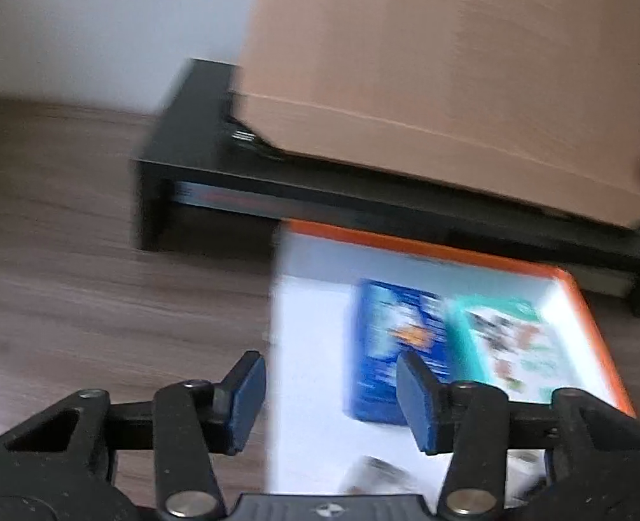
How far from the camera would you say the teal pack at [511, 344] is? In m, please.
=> Maybe 0.302 meters.
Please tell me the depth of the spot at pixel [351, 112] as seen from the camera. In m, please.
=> Looks like 0.312 meters.
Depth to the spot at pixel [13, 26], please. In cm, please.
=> About 39.6 centimeters.
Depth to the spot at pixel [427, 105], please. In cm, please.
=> I'd say 33.4 centimeters.
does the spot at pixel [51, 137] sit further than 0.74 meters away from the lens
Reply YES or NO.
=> NO
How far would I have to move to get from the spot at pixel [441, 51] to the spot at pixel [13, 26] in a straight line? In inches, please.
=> Looks like 17.6 inches.
